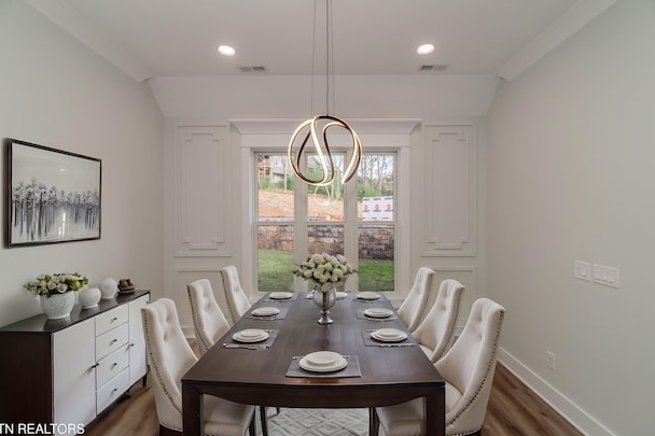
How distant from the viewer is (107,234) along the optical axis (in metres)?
3.12

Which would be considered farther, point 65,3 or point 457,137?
point 457,137

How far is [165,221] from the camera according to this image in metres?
4.12

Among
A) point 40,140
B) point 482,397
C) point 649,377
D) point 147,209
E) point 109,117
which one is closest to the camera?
point 482,397

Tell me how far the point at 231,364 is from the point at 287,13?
2.36m

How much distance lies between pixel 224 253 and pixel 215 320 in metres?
1.68

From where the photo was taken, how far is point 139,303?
2937mm

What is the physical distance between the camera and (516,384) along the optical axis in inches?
121

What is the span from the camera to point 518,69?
3.30 m

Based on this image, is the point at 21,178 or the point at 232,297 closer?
the point at 21,178

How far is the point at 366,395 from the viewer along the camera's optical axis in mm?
1479

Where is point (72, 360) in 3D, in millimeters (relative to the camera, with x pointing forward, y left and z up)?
(2175, 1550, -866)

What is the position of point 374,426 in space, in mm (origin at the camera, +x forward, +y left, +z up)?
(2157, -287, -1277)

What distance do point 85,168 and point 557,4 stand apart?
368 cm

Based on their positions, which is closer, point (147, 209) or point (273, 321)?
point (273, 321)

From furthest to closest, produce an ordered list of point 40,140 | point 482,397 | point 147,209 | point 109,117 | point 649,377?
point 147,209
point 109,117
point 40,140
point 649,377
point 482,397

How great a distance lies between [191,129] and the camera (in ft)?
13.5

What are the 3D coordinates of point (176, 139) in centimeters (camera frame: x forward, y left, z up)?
(413, 175, 91)

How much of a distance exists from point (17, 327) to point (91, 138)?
1.56 m

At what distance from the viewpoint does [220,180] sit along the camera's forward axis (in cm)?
413

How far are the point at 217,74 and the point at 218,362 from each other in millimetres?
3024

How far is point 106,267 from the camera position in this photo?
3.10 m

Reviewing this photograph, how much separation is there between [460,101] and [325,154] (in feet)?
5.42
